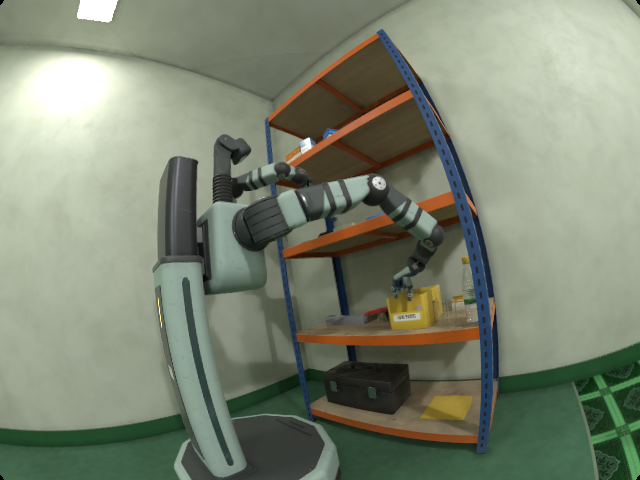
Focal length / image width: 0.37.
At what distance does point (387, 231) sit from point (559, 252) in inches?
33.77

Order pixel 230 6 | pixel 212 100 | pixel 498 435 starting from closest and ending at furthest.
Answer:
pixel 498 435, pixel 230 6, pixel 212 100

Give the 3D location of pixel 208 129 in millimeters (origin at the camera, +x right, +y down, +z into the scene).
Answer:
(-845, -838, 1543)

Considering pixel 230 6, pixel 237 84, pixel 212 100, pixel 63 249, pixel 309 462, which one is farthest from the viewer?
pixel 237 84

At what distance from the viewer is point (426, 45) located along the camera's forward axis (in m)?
1.060

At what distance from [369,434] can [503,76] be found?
1902 mm

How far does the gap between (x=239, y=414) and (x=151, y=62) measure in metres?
2.648

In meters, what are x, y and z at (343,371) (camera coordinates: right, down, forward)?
(0.119, 0.668, 1.085)

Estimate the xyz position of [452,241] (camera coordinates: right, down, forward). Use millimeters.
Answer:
(647, 7, 1045)

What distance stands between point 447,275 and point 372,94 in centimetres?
112.5

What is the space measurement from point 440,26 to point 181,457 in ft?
8.030

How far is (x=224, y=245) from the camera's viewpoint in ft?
1.777

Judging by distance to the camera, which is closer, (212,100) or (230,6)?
(230,6)

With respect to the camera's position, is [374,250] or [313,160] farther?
[374,250]

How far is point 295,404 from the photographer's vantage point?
125.3 centimetres

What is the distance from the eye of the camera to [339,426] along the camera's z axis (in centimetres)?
94.0

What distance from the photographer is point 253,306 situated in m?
1.506

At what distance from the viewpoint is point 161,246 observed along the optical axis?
52.8cm

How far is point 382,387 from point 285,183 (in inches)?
46.51

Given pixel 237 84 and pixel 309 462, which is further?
pixel 237 84

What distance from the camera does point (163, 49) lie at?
115.3 centimetres

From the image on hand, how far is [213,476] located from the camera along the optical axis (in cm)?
35.3

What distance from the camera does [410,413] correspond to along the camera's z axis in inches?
31.23
